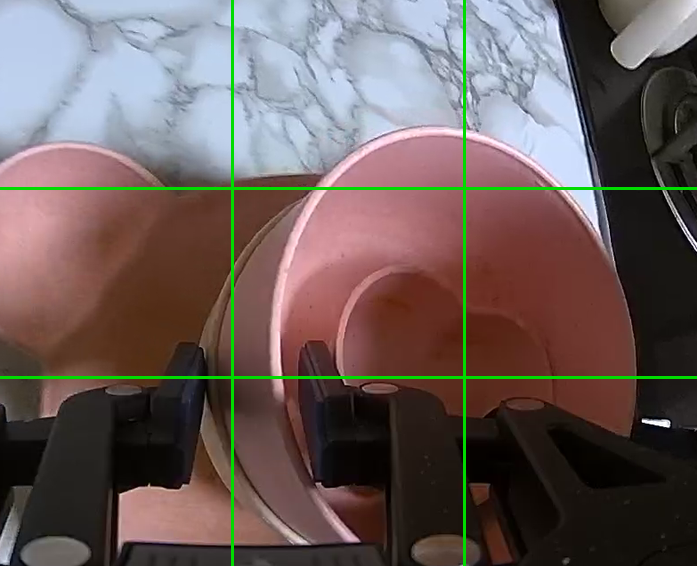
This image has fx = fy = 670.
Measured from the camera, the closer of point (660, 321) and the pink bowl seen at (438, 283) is the pink bowl seen at (438, 283).
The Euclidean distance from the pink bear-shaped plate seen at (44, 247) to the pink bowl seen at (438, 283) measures 12.7 cm.
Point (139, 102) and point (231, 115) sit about 4.6 cm from each other.
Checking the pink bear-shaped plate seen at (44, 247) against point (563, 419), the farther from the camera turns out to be the pink bear-shaped plate seen at (44, 247).
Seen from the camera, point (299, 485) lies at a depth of 12.3 cm.
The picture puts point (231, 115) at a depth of 31.2 cm.
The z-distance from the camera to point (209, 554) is 6.3 cm.
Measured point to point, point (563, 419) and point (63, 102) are 26.3 cm apart.
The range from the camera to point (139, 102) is 29.3 cm.
